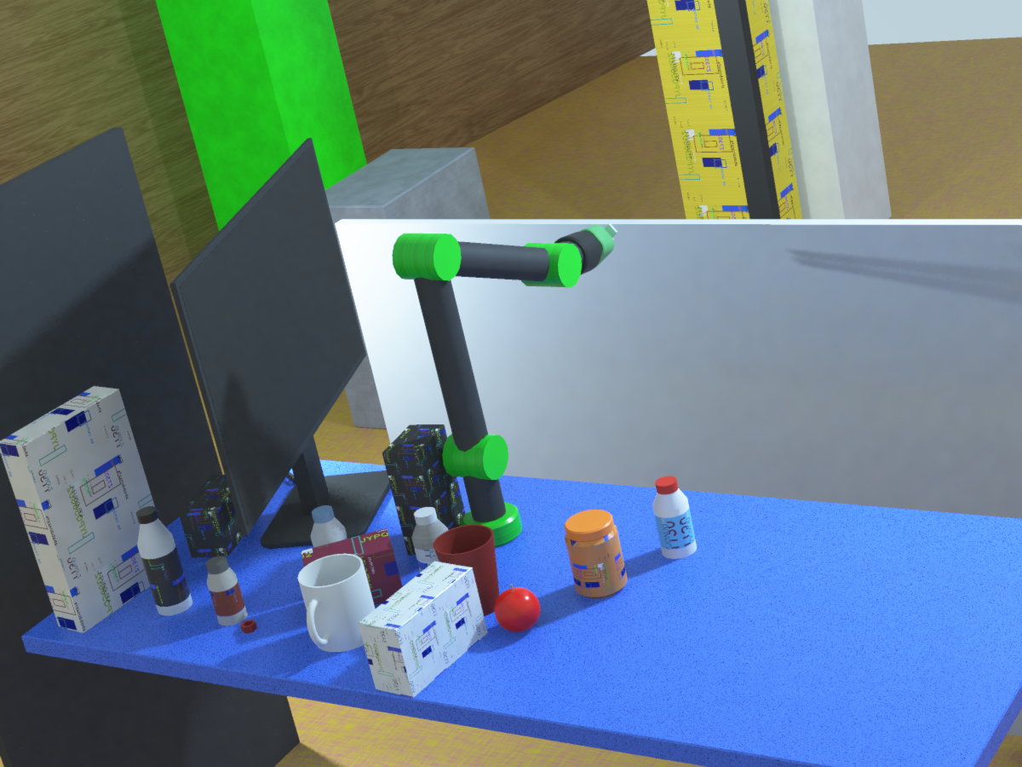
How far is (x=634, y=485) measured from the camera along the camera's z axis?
11.265 ft

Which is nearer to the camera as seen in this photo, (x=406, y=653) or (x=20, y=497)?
(x=406, y=653)

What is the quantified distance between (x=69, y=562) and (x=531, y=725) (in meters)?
0.795

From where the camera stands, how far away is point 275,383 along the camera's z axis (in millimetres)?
2942

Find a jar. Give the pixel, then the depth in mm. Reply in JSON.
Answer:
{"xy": [594, 554], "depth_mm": 2656}

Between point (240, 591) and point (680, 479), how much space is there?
868 millimetres

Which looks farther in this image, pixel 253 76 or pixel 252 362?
pixel 253 76

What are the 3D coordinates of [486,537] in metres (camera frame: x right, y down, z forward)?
(-0.033, 0.209, 2.720)

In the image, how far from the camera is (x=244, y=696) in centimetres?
353.7

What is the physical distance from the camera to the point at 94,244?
3.183 meters

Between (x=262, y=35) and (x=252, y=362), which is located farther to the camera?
(x=262, y=35)

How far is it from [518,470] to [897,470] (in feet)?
2.379

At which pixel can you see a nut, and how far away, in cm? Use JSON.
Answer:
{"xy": [249, 626], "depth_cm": 279.8}

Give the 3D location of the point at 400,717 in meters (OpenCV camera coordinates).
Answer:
(-0.203, 0.615, 3.680)

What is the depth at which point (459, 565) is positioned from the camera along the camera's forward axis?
2667 mm

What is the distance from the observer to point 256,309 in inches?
114.23

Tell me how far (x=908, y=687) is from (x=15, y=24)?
160.49 inches

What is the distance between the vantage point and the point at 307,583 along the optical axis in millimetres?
2730

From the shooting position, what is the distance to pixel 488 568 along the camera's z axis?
2684mm
